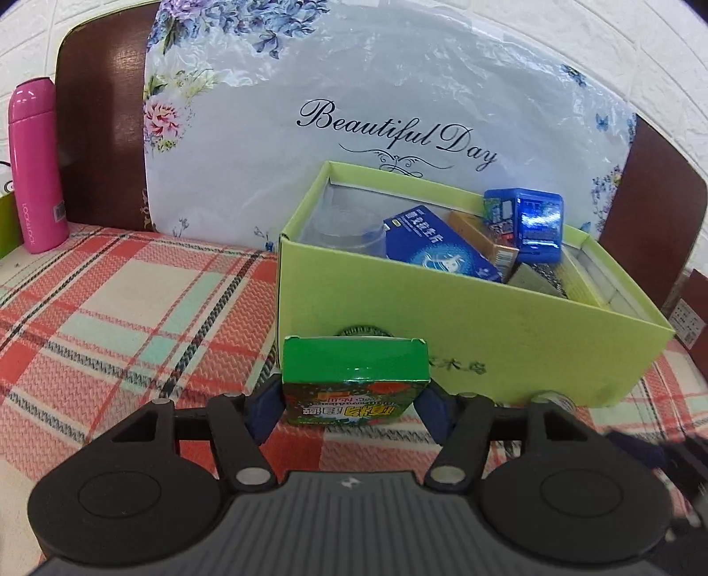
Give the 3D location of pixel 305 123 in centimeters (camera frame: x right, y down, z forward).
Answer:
(-3.7, -14.7, 24.5)

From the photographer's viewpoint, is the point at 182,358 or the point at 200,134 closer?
the point at 182,358

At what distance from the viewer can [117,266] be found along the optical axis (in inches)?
9.53

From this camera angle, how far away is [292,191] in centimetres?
28.2

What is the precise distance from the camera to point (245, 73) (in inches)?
8.55

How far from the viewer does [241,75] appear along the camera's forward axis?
218mm

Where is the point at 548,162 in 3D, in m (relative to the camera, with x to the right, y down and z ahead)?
(0.185, -0.127, 0.246)

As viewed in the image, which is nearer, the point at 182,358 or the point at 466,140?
the point at 182,358

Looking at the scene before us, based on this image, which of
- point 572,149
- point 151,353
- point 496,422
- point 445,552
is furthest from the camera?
point 572,149

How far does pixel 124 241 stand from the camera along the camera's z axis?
10.89 inches

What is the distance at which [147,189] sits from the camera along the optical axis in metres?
0.281

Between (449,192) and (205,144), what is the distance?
22.3 cm

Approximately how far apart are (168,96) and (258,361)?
24.7 centimetres

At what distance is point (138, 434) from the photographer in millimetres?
73

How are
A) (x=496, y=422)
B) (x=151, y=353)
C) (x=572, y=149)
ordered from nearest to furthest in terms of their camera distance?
1. (x=496, y=422)
2. (x=151, y=353)
3. (x=572, y=149)

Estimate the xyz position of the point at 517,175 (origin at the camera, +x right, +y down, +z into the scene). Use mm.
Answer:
(153, -113, 257)

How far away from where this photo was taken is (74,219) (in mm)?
302

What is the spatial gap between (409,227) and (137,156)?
0.899 feet

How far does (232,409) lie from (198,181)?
26.0 cm

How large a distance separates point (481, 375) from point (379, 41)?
0.837ft

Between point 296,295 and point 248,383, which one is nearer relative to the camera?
point 296,295

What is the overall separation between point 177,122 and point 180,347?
20.4 centimetres

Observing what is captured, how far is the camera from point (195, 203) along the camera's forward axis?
11.45 inches
